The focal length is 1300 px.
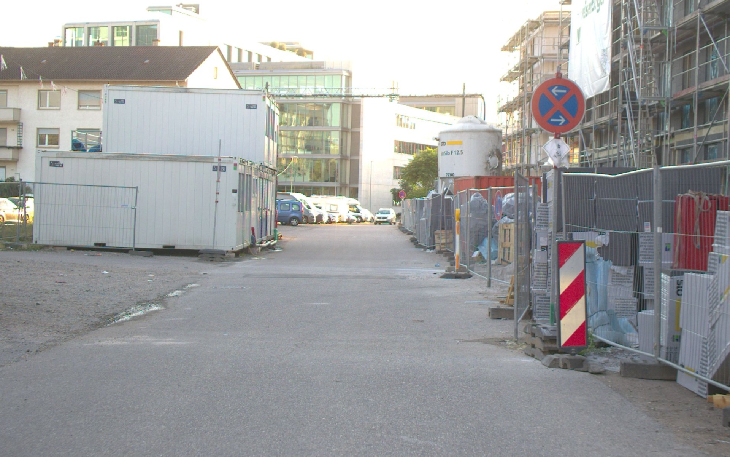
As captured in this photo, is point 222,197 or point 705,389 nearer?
point 705,389

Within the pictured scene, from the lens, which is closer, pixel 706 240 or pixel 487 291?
pixel 706 240

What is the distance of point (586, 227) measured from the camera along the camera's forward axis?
53.4 feet

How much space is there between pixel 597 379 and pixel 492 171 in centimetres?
3850

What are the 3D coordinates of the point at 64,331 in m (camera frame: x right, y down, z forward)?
(-3.66, 1.31, 16.00)

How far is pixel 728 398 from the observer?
10877 millimetres

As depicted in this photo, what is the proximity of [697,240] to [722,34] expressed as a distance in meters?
22.6

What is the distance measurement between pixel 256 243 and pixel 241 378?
2989cm

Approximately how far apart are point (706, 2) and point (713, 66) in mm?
2239

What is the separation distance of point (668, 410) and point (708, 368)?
84 cm

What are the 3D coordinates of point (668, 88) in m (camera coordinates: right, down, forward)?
(8.95, -3.93, 38.07)

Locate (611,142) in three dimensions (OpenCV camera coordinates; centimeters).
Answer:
(1020, -330, 5332)

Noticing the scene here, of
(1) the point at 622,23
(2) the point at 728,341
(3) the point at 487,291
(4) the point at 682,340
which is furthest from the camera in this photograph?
(1) the point at 622,23

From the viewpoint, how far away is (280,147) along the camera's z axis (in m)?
51.0

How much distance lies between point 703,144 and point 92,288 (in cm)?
2130

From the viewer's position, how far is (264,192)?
44513 mm

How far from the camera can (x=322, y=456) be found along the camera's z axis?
8256 millimetres

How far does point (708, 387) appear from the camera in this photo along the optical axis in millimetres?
11283

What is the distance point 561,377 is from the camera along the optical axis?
12.4 m

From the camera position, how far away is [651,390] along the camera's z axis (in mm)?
11735

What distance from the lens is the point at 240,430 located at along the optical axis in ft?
30.5

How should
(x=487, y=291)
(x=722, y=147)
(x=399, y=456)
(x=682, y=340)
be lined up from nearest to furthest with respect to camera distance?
(x=399, y=456)
(x=682, y=340)
(x=487, y=291)
(x=722, y=147)

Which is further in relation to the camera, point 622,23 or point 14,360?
point 622,23
